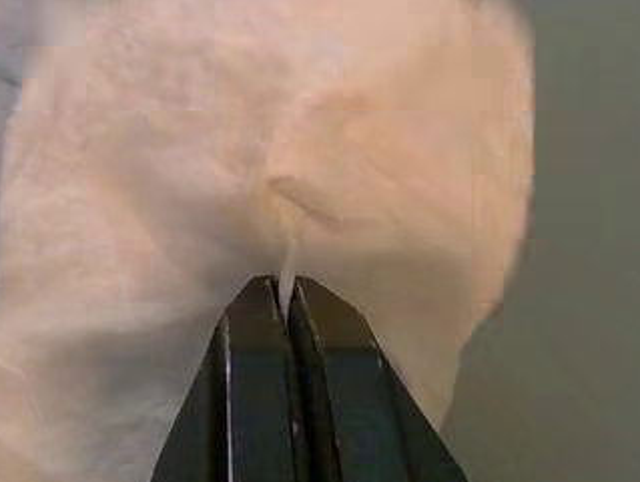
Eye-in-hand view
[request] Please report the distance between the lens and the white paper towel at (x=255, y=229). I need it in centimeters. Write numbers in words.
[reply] Eleven centimetres
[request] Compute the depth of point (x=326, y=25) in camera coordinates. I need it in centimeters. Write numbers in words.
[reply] Eleven centimetres
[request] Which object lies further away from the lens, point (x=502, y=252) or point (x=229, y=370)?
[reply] Point (x=502, y=252)
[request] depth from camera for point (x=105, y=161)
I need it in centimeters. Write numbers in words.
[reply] Twelve centimetres
